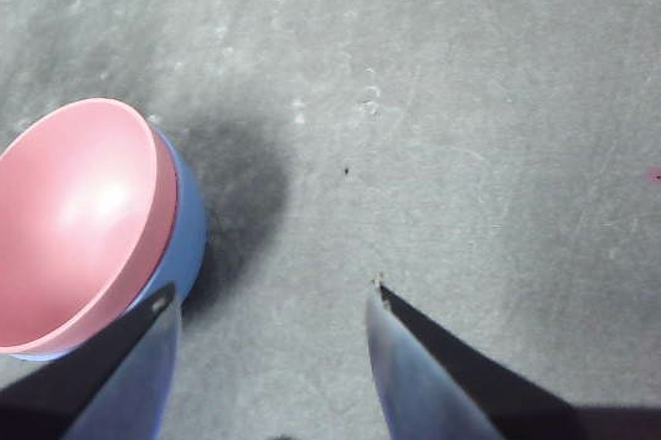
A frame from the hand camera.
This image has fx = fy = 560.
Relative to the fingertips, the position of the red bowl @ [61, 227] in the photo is higher.
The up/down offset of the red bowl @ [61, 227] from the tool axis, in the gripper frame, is 8.5 cm down.
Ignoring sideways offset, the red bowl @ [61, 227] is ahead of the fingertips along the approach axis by 22.2 cm.
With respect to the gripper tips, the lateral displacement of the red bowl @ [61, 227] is 14.0 cm left.
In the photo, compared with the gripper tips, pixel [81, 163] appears higher.
